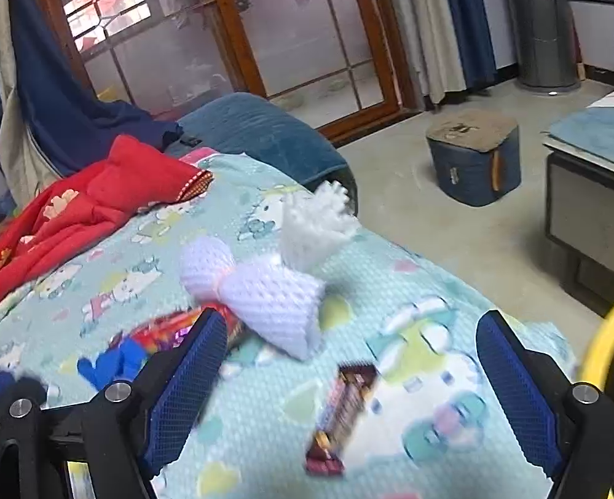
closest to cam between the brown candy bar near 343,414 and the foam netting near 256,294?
the brown candy bar

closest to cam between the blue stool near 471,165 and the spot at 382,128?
the blue stool near 471,165

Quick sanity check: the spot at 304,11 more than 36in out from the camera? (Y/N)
Y

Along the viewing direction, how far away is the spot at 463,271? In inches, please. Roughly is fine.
about 39in

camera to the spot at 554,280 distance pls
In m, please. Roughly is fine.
about 0.84m

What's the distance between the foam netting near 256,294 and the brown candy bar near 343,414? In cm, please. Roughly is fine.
about 10cm

